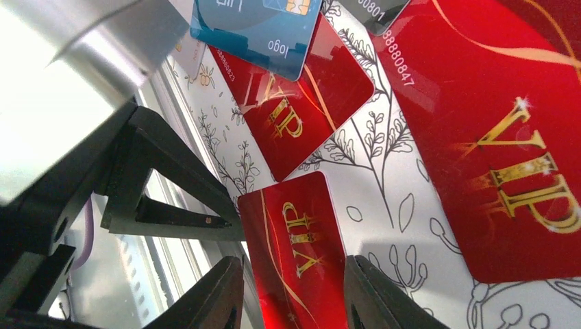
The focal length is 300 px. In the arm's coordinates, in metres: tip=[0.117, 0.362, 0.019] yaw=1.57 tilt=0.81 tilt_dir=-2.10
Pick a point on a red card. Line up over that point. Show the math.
Red card: pixel (287, 214)
Where the gripper would land: (321, 260)
Gap right in the image ~ -0.016 m
Gap up in the image ~ 0.015 m
Image right, in the arm's axes = (cos(yaw), sin(yaw)) = (cos(1.57), sin(1.57)) = (0.001, 1.000)
Image up, in the arm's axes = (-sin(yaw), cos(yaw)) = (-1.000, 0.001)
Move = gap right * image right + gap up * image up = -0.016 * (0.001, 1.000) + 0.015 * (-1.000, 0.001) = (-0.015, -0.016) m
New position = tip + move = (0.117, 0.362) + (-0.015, -0.016) = (0.102, 0.346) m
Length of the move = sqrt((-0.015)**2 + (-0.016)**2) = 0.022 m
Already lined up (within 0.02 m)? 0.022 >= 0.02, so no
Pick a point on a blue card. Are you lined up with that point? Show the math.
Blue card: pixel (259, 30)
Where the gripper would land: (321, 260)
Gap right in the image ~ -0.029 m
Gap up in the image ~ 0.087 m
Image right, in the arm's axes = (cos(yaw), sin(yaw)) = (cos(1.57), sin(1.57)) = (0.001, 1.000)
Image up, in the arm's axes = (-sin(yaw), cos(yaw)) = (-1.000, 0.001)
Move = gap right * image right + gap up * image up = -0.029 * (0.001, 1.000) + 0.087 * (-1.000, 0.001) = (-0.087, -0.029) m
New position = tip + move = (0.117, 0.362) + (-0.087, -0.029) = (0.030, 0.333) m
Length of the move = sqrt((-0.087)**2 + (-0.029)**2) = 0.092 m
Lined up (within 0.02 m)? 0.092 >= 0.02, so no
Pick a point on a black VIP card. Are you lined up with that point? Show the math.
Black VIP card: pixel (380, 14)
Where the gripper would land: (321, 260)
Gap right in the image ~ 0.023 m
Gap up in the image ~ 0.078 m
Image right, in the arm's axes = (cos(yaw), sin(yaw)) = (cos(1.57), sin(1.57)) = (0.001, 1.000)
Image up, in the arm's axes = (-sin(yaw), cos(yaw)) = (-1.000, 0.001)
Move = gap right * image right + gap up * image up = 0.023 * (0.001, 1.000) + 0.078 * (-1.000, 0.001) = (-0.078, 0.023) m
New position = tip + move = (0.117, 0.362) + (-0.078, 0.023) = (0.039, 0.385) m
Length of the move = sqrt((-0.078)**2 + 0.023**2) = 0.081 m
Lined up (within 0.02 m)? 0.081 >= 0.02, so no
